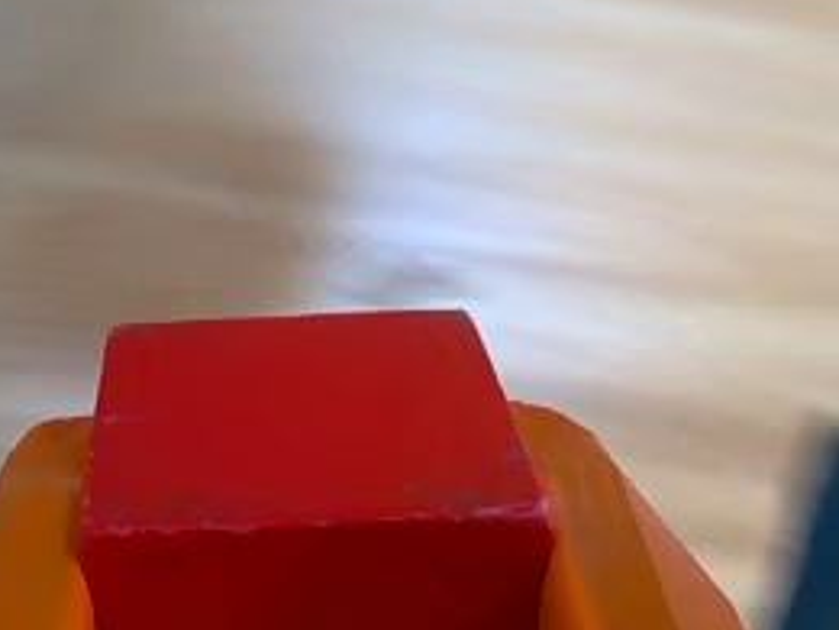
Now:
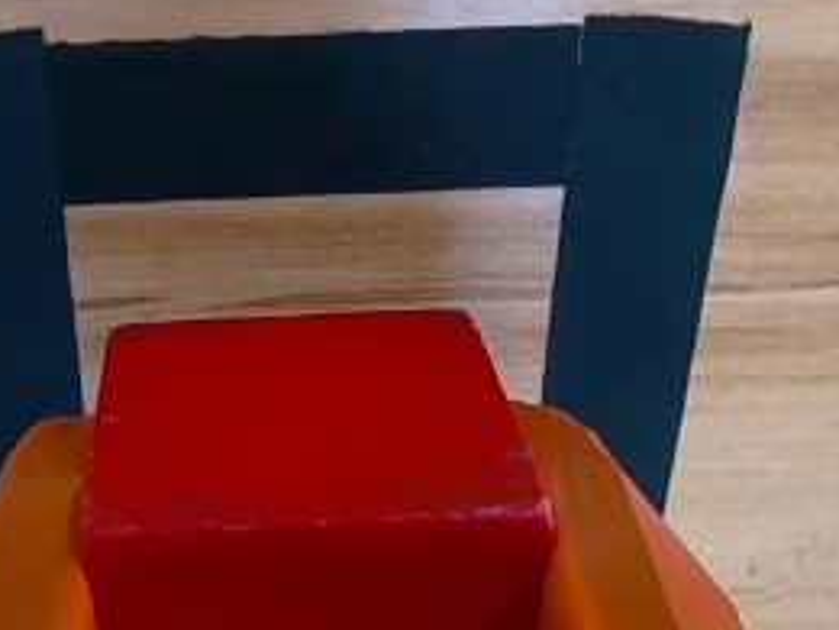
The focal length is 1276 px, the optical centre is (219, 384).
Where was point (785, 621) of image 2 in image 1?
out of view
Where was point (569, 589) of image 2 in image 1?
on the gripper
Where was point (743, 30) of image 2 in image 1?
out of view
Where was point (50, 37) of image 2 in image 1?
out of view
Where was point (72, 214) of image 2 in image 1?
out of view
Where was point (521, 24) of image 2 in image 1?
out of view
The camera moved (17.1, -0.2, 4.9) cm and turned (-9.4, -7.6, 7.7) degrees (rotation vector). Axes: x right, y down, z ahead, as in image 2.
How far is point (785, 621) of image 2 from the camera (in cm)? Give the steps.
Match in image 1: out of view, so can't triangulate
Depth by eye ≈ 19.2 cm
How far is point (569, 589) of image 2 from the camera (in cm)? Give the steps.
Match in image 1: it moves with the camera, so can't triangulate
Depth by eye ≈ 10.5 cm
